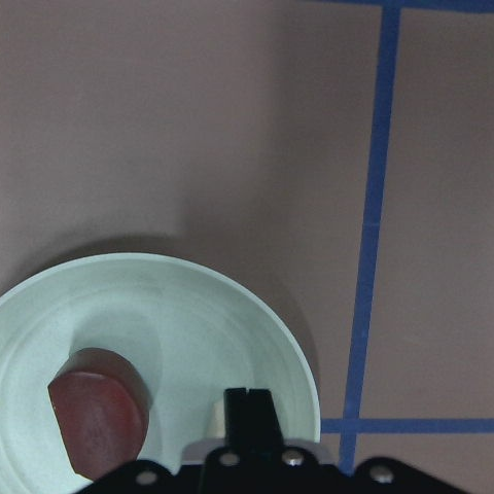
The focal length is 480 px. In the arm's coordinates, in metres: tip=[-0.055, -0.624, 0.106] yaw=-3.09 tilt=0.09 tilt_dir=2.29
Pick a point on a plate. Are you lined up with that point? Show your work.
Plate: pixel (185, 297)
Spot straight below the gripper: (221, 319)
Gap right in the picture ≈ -0.020 m
Gap up in the picture ≈ 0.013 m
Picture right, in the arm's axes = (cos(yaw), sin(yaw)) = (cos(-3.09), sin(-3.09)) = (-0.999, -0.052)
Picture up, in the arm's axes = (-sin(yaw), cos(yaw)) = (0.052, -0.999)
Move = gap right × picture right + gap up × picture up = -0.020 × (-0.999, -0.052) + 0.013 × (0.052, -0.999) = (0.021, -0.012) m
Target = tip + move = (-0.055, -0.624) + (0.021, -0.012) = (-0.034, -0.636) m
Length of the move = √(0.021² + (-0.012)²) = 0.024 m
Lined up (within 0.02 m)? 0.024 ≥ 0.02, so no
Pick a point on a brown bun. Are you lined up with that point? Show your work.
Brown bun: pixel (99, 411)
Spot straight below the gripper: (221, 319)
Gap right in the picture ≈ -0.063 m
Gap up in the picture ≈ -0.034 m
Picture right, in the arm's axes = (cos(yaw), sin(yaw)) = (cos(-3.09), sin(-3.09)) = (-0.999, -0.052)
Picture up, in the arm's axes = (-sin(yaw), cos(yaw)) = (0.052, -0.999)
Move = gap right × picture right + gap up × picture up = -0.063 × (-0.999, -0.052) + (-0.034) × (0.052, -0.999) = (0.061, 0.037) m
Target = tip + move = (-0.055, -0.624) + (0.061, 0.037) = (0.006, -0.587) m
Length of the move = √(0.061² + 0.037²) = 0.071 m
Lined up (within 0.02 m)? 0.071 ≥ 0.02, so no
